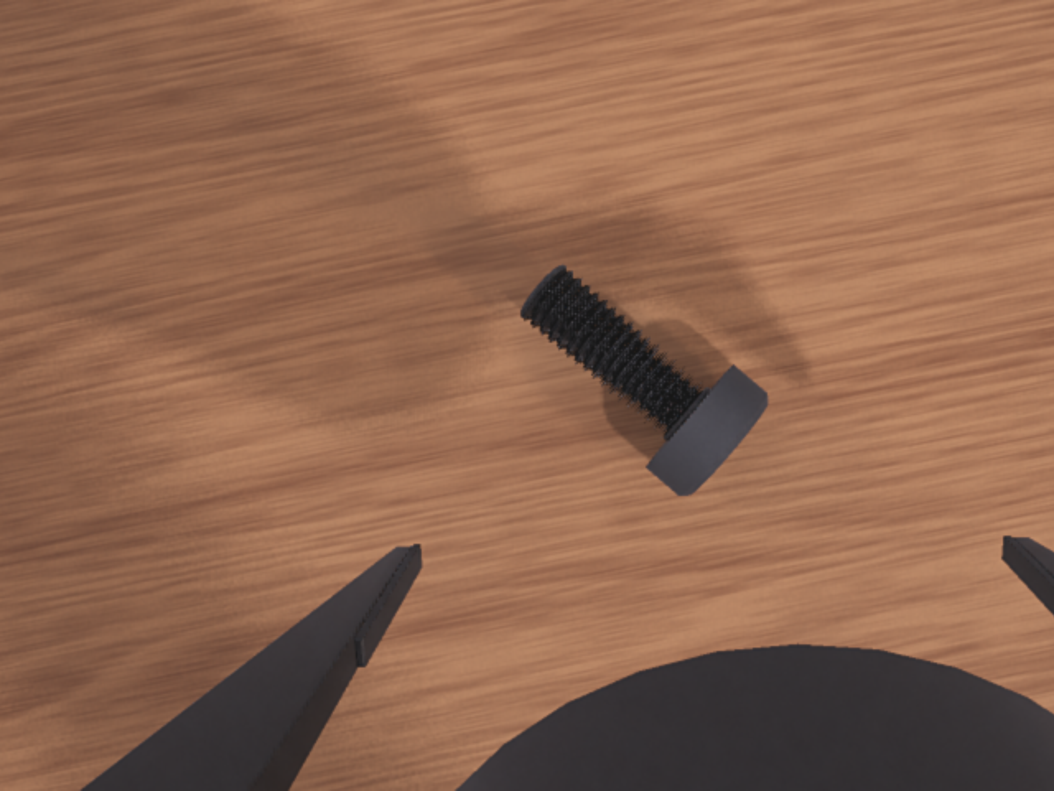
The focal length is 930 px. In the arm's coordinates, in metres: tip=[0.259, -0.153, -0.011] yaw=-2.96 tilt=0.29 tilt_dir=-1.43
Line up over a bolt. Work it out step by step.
Bolt: at (649, 383)
Spot straight below the gripper: (691, 522)
Offset right in the image ≈ -0.009 m
Offset up in the image ≈ 0.032 m
Image right, in the arm's axes = (cos(yaw), sin(yaw)) = (cos(-2.96), sin(-2.96)) = (-0.984, -0.181)
Image up, in the arm's axes = (-sin(yaw), cos(yaw)) = (0.181, -0.984)
Move = offset right × image right + offset up × image up = -0.009 × (-0.984, -0.181) + 0.032 × (0.181, -0.984) = (0.015, -0.030) m
New position = tip + move = (0.259, -0.153) + (0.015, -0.030) = (0.274, -0.183) m
Length of the move = √(0.015² + (-0.030)²) = 0.034 m
Lined up already (within 0.02 m)? 0.034 ≥ 0.02, so no
